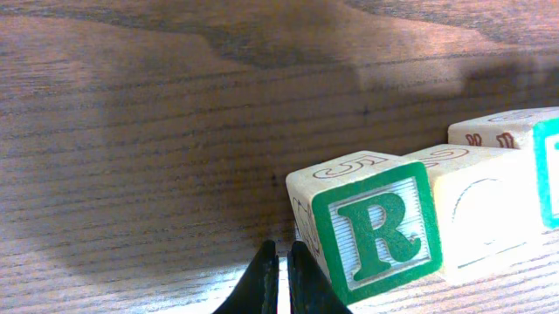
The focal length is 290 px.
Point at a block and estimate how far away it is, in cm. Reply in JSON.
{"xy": [482, 177], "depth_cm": 7.6}
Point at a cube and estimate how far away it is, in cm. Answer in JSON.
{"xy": [517, 129], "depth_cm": 8.1}
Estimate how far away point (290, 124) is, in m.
0.092
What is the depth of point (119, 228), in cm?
8.8
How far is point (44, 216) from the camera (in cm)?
8.4
